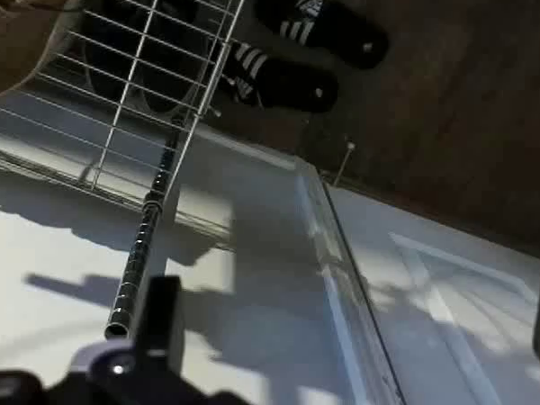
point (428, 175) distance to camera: 1127 mm
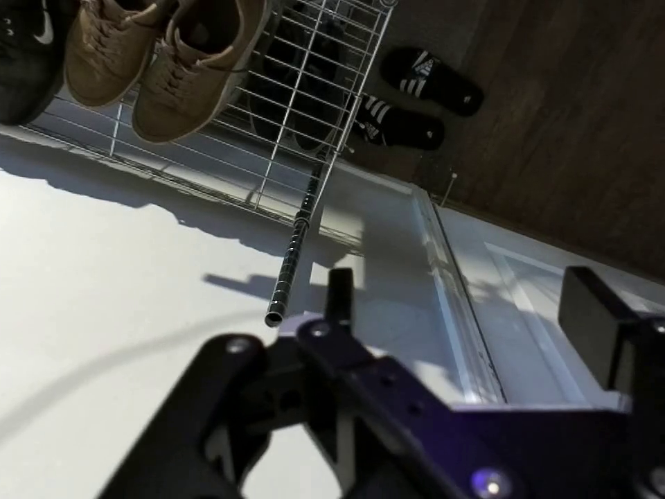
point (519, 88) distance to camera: 974 mm
